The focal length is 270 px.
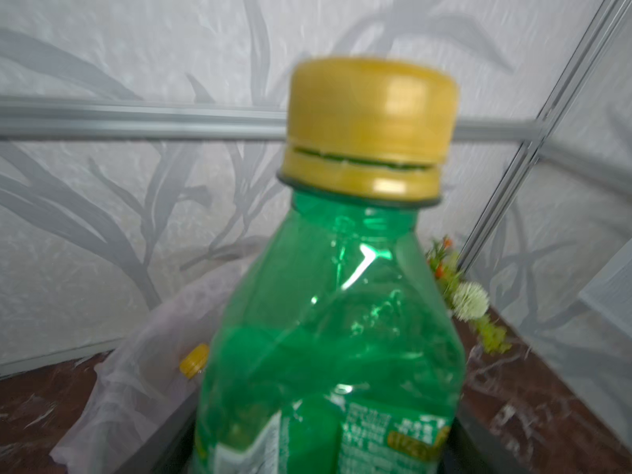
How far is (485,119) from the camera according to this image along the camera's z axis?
0.53 metres

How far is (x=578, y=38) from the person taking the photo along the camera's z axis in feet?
1.59

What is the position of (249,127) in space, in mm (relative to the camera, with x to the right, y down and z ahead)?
(-89, -136, 357)

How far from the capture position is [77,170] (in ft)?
1.13

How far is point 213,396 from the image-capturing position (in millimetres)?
67

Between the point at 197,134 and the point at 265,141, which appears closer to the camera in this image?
the point at 197,134

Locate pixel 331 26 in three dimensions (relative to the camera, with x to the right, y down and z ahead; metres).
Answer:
(0.021, -0.259, 0.349)

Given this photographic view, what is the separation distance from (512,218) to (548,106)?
24.4 cm

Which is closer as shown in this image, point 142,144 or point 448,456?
point 448,456

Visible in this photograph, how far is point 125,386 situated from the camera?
0.20 m

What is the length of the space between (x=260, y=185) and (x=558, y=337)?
29.09 inches

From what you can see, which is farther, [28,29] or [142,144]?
[142,144]

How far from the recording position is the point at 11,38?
264 millimetres

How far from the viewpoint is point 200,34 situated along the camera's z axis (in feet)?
1.02

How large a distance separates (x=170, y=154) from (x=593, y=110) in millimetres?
763

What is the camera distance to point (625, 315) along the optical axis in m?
0.43

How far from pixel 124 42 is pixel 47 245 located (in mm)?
288
